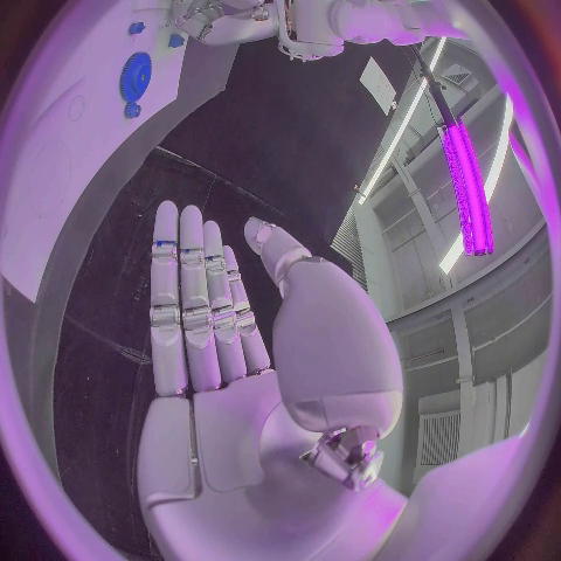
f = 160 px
What's the camera's distance to point (150, 378), in millimeters? Tell me briefly.
Around 495 mm.
I'd like the distance from the camera to point (279, 174). Give it in millimeters. Tell me briefly.
Roughly 875 mm from the viewpoint.
Tell me the distance from the viewpoint to point (298, 172). Give it in millimeters. Tell me briefly.
Somewhere near 878 mm.
Quick one: depth of point (214, 205), in millimeters? Tell me briefly.
It's roughly 796 mm from the lens.
checking depth order, point (386, 235) or point (407, 285) nearer the camera? Tell me briefly.
Point (407, 285) is the nearer one.
